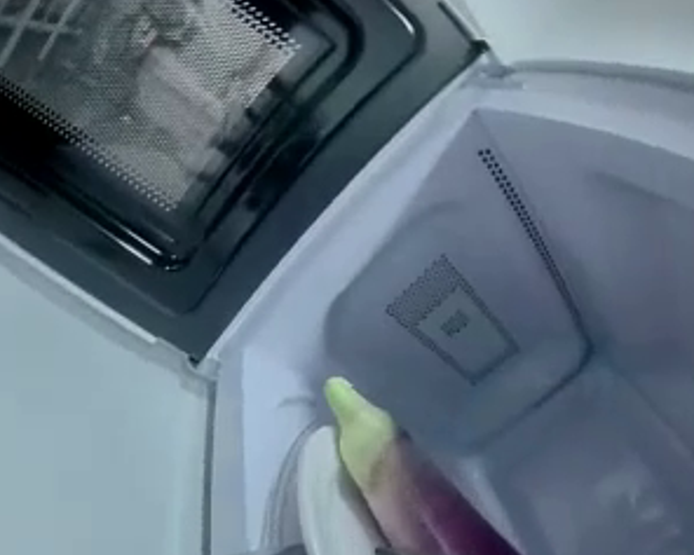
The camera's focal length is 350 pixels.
Does the point at (500, 207) fall at a range of less than 80 millimetres from the camera? (Y/N)
=> N
am i right that the point at (202, 62) is further from camera than the point at (634, 151)
(Y/N)
=> Y
What's the distance from my viewpoint to the point at (249, 532), in mm? Reply in plain English.
=> Maybe 112 millimetres.
